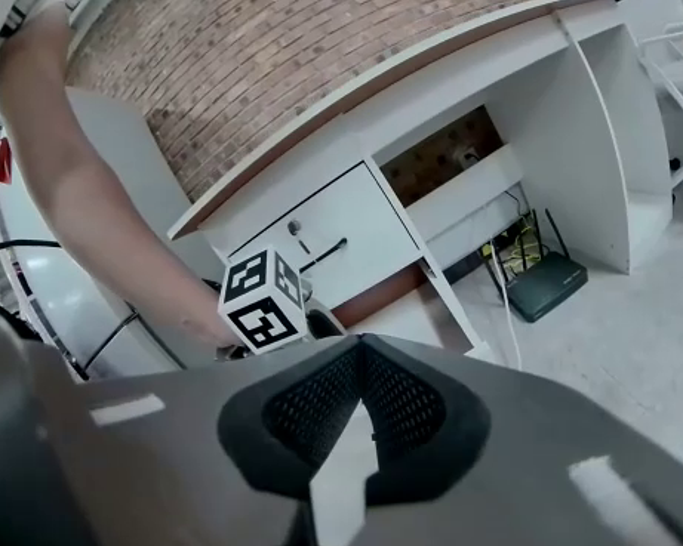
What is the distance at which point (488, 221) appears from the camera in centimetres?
78.0

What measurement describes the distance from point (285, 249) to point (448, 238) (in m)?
0.689

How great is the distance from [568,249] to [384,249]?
2.327 ft

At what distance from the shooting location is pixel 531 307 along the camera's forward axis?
54.1 centimetres

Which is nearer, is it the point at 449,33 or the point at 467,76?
the point at 449,33

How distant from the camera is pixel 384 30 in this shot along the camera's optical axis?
54.0 cm

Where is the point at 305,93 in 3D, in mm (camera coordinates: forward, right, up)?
(678, -153, 666)

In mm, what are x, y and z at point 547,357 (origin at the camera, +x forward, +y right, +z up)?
(446, 524, -250)

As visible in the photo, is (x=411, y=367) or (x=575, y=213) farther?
(x=575, y=213)

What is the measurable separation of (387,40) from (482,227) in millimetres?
853

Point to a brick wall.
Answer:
(308, 14)

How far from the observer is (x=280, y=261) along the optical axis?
0.778 feet

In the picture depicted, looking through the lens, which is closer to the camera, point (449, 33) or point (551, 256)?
point (449, 33)

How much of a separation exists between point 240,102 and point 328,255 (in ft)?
2.652

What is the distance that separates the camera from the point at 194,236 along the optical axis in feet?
2.572

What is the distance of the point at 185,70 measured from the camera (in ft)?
2.079

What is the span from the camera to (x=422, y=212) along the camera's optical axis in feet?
2.376

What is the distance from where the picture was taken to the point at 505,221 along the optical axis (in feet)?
2.537
